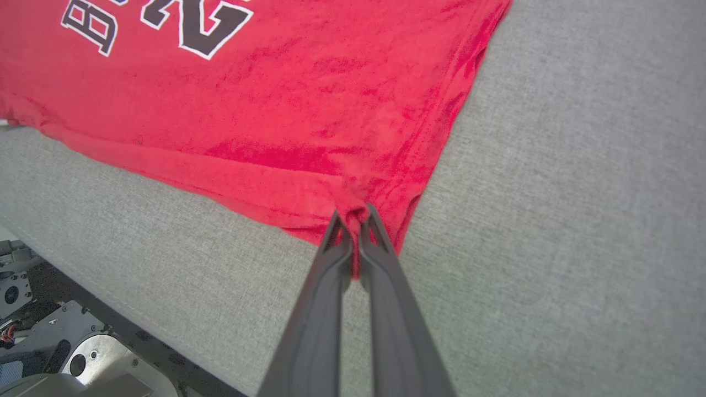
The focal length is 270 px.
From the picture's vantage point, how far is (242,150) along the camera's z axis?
153mm

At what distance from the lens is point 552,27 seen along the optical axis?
166 mm

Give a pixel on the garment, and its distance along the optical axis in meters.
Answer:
(264, 105), 0.159 meters

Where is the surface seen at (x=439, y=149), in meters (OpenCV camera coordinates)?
(0.048, -0.025, 0.147)

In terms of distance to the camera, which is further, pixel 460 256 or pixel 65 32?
pixel 65 32

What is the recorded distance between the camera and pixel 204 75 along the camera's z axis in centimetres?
16.6

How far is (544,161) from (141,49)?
260 millimetres

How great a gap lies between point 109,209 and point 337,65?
0.165m

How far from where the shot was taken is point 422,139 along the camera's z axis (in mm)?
147

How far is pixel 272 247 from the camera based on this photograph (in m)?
0.147

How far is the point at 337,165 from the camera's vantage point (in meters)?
0.146

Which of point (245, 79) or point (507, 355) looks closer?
point (507, 355)

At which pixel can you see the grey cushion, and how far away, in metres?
[579,193], 0.141 metres

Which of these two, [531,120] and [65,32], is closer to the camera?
[531,120]

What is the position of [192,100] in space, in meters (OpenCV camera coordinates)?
(-0.097, -0.058, 0.164)

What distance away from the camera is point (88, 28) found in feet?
0.606

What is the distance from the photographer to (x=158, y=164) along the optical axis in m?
0.158

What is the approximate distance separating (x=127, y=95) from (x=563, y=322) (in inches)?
11.16

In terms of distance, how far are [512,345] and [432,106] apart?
13.1 cm
